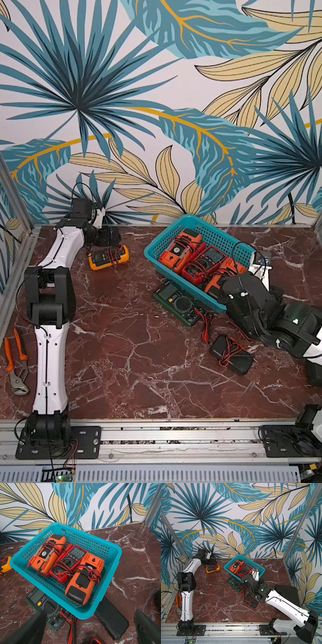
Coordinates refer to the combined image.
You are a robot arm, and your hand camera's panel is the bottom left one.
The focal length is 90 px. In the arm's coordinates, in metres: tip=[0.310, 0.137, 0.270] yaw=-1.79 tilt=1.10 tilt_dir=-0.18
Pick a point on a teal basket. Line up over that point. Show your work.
Teal basket: pixel (116, 564)
Going straight down, the gripper lands at: (93, 627)
Offset right in the image ≈ 0.082 m
Offset up in the image ≈ 0.162 m
Image right, in the arm's axes = (cos(yaw), sin(yaw)) = (cos(-1.79), sin(-1.79)) = (-0.217, -0.976)
Image up, in the arm's axes = (-sin(yaw), cos(yaw)) = (0.976, -0.217)
Move = offset right · image right + offset up · image up = 0.082 · (-0.217, -0.976) + 0.162 · (0.976, -0.217) = (0.140, -0.115) m
New position = tip + move = (0.310, 0.137) + (0.140, -0.115) = (0.450, 0.022) m
Length of the move = √(0.140² + (-0.115)²) = 0.181 m
Already lined up (within 0.02 m)? 0.181 ≥ 0.02, so no
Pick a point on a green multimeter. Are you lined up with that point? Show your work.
Green multimeter: pixel (45, 603)
Going straight down, the gripper lands at: (93, 627)
Offset right in the image ≈ -0.171 m
Offset up in the image ≈ 0.065 m
Image right, in the arm's axes = (cos(yaw), sin(yaw)) = (cos(-1.79), sin(-1.79)) = (-0.217, -0.976)
Image up, in the arm's axes = (-sin(yaw), cos(yaw)) = (0.976, -0.217)
Move = offset right · image right + offset up · image up = -0.171 · (-0.217, -0.976) + 0.065 · (0.976, -0.217) = (0.101, 0.153) m
New position = tip + move = (0.310, 0.137) + (0.101, 0.153) = (0.411, 0.290) m
Length of the move = √(0.101² + 0.153²) = 0.183 m
Lined up (within 0.02 m)? 0.183 ≥ 0.02, so no
